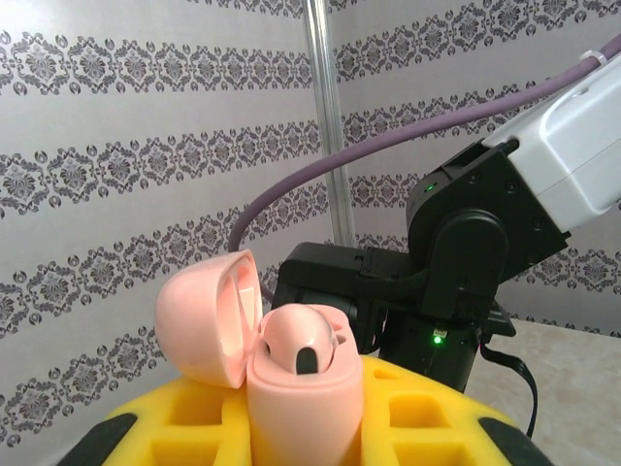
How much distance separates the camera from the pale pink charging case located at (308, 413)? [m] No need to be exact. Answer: Estimated at 0.06 meters.
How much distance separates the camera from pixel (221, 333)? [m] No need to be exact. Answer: Estimated at 0.07 meters.
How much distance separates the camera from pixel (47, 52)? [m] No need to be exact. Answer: Estimated at 0.46 meters.
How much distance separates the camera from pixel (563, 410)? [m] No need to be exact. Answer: Estimated at 0.43 meters.
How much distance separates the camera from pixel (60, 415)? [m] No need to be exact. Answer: Estimated at 0.49 meters.
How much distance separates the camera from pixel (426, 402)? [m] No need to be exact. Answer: Estimated at 0.07 meters.
